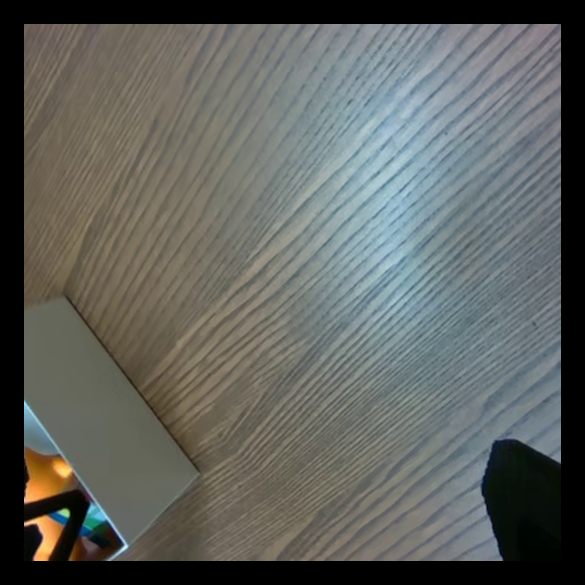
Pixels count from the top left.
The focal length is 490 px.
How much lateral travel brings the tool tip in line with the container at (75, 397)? 130 millimetres left
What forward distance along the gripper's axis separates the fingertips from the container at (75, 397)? Around 221 millimetres
